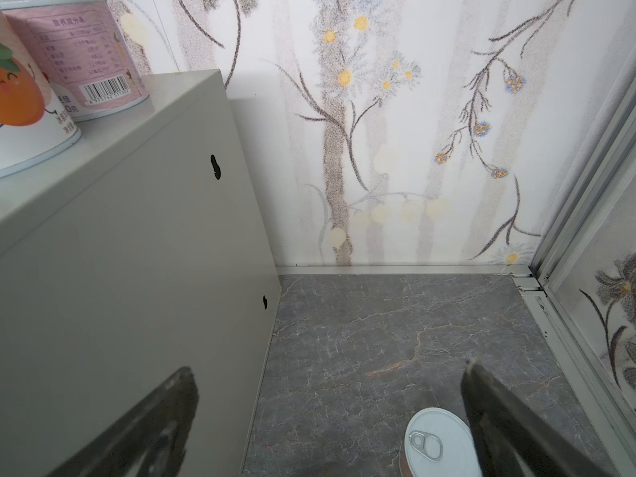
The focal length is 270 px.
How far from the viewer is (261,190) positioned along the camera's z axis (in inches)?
19.09

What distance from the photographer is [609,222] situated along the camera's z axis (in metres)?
0.381

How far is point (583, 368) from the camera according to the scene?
0.380 metres

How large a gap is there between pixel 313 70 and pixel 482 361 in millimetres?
454

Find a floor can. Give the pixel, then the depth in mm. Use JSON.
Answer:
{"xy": [439, 441], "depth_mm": 281}

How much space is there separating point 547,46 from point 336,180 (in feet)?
1.045

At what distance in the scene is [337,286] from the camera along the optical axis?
0.511 meters

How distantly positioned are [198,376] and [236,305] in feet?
0.291

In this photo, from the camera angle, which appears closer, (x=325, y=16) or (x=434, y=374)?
(x=325, y=16)

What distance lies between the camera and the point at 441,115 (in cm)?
38.1

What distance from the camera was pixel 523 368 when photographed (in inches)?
14.66

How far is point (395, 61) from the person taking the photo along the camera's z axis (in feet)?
1.133

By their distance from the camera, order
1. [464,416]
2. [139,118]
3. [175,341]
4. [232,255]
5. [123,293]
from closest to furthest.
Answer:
1. [123,293]
2. [139,118]
3. [175,341]
4. [232,255]
5. [464,416]

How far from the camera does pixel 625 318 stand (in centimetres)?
36.4

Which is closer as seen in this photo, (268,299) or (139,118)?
(139,118)

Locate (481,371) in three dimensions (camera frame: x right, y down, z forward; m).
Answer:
(0.051, 0.039, 0.083)

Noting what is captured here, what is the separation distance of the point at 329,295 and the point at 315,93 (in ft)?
1.038

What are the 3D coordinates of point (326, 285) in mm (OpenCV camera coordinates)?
(18, 83, 513)
